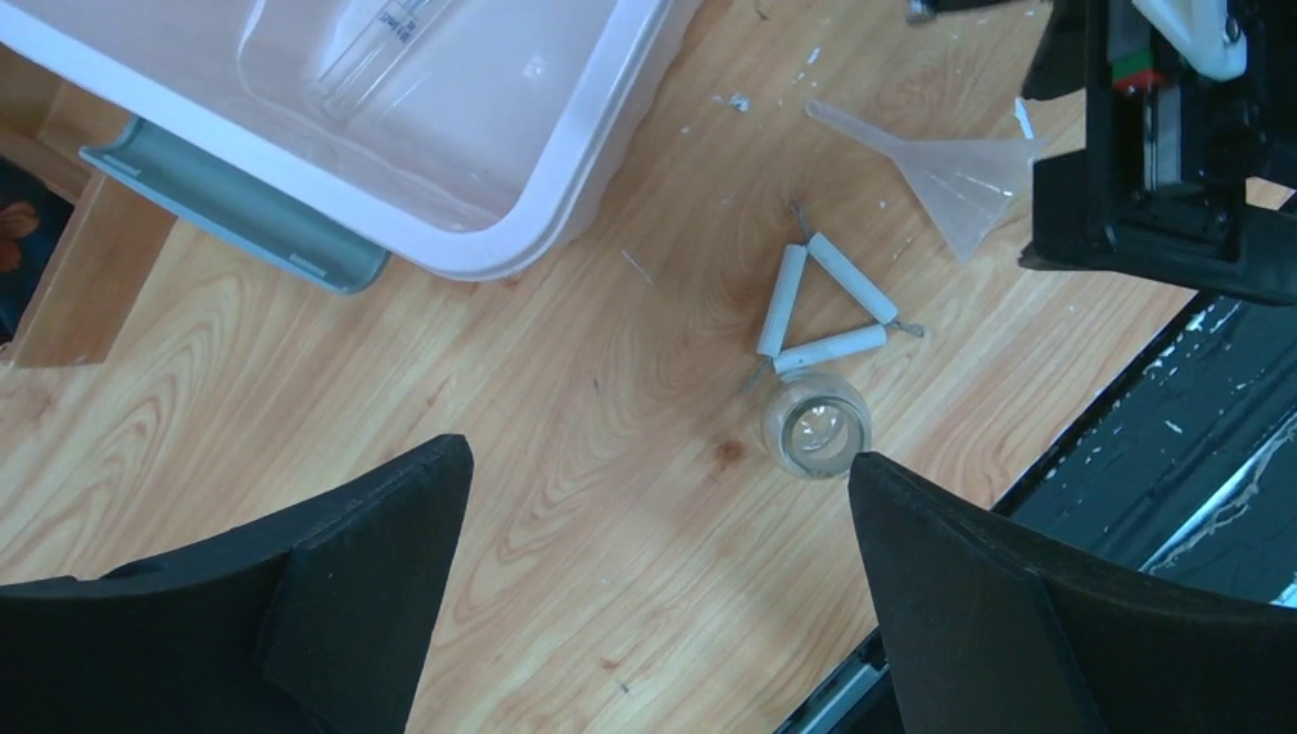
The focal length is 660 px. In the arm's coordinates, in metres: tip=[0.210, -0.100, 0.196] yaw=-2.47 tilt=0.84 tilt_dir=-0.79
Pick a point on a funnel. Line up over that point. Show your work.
Funnel: at (965, 175)
Going straight down, the gripper lands at: (704, 396)
Gap right in the image ≈ 0.123 m
Gap up in the image ≈ 0.109 m
Image right, in the arm's axes = (cos(yaw), sin(yaw)) = (cos(-2.47), sin(-2.47)) = (-0.783, -0.622)
Image up, in the arm's axes = (-sin(yaw), cos(yaw)) = (0.622, -0.783)
Move = gap right × image right + gap up × image up = 0.123 × (-0.783, -0.622) + 0.109 × (0.622, -0.783) = (-0.029, -0.162) m
Goal = tip + move = (0.210, -0.100) + (-0.029, -0.162) = (0.181, -0.262) m
Length of the move = √((-0.029)² + (-0.162)²) = 0.165 m
Lined up already (within 0.02 m)? 0.165 ≥ 0.02, so no
